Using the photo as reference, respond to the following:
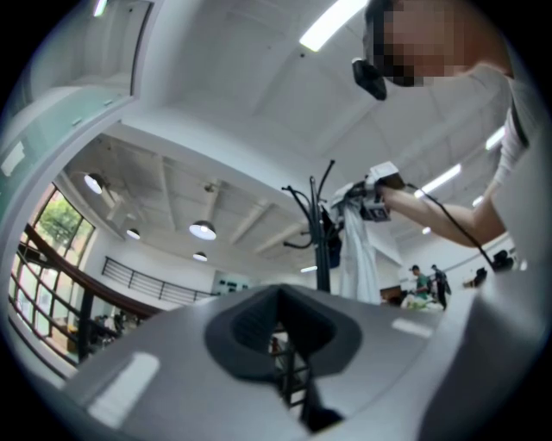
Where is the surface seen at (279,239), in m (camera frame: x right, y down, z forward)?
(0.108, 0.765, 5.074)

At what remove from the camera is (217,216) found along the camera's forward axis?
172.08 inches

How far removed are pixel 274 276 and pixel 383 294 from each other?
198.25 inches

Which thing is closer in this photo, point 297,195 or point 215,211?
point 297,195

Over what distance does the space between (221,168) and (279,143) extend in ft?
4.086

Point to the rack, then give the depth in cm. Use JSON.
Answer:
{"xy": [323, 245], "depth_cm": 43.8}

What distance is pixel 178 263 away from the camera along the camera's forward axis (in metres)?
4.368

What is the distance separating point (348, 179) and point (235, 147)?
275.0 centimetres

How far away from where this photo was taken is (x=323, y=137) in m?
2.120

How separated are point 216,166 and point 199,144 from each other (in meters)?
0.292

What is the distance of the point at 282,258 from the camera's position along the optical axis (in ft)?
22.040

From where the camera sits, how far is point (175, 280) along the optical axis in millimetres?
4026

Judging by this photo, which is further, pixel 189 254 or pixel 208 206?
pixel 189 254

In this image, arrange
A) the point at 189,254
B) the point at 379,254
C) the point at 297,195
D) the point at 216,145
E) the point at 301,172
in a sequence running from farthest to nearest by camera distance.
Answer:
1. the point at 189,254
2. the point at 379,254
3. the point at 301,172
4. the point at 297,195
5. the point at 216,145

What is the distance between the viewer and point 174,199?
354.8 cm

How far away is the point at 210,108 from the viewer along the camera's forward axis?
1353 millimetres

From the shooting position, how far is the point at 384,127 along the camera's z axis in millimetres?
1737

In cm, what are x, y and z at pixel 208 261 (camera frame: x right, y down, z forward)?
(-299.2, 178.2, 512.5)
